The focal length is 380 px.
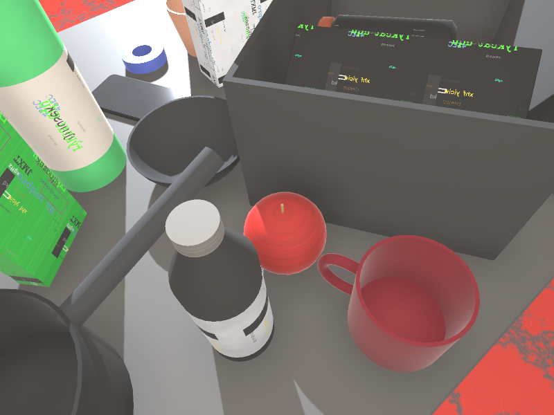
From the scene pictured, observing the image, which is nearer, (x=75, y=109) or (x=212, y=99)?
(x=75, y=109)

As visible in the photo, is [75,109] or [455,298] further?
[75,109]

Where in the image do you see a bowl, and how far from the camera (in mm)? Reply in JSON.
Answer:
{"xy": [182, 138], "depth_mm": 494}

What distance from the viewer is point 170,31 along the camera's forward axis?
0.668 metres

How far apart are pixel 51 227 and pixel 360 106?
0.329 meters

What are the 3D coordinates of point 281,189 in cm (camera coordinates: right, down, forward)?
(0.5, -1.9, 39.1)

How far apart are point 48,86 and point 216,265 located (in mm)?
272

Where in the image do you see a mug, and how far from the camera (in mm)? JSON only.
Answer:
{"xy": [406, 300], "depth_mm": 354}

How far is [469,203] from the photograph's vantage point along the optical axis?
32.1cm

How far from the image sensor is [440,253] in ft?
1.008

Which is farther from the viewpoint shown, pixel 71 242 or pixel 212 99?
pixel 212 99

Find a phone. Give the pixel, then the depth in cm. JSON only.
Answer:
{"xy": [132, 96], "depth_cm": 55.5}

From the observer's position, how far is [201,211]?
0.685 feet

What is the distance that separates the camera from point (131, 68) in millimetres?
594

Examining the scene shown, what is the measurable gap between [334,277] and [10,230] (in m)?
0.296

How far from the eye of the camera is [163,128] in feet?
1.586

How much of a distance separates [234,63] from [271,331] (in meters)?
0.231

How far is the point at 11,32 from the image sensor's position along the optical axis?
313mm

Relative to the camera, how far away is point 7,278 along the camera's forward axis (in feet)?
1.323

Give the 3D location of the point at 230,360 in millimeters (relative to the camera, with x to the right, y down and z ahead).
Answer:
(-41, 136, 337)
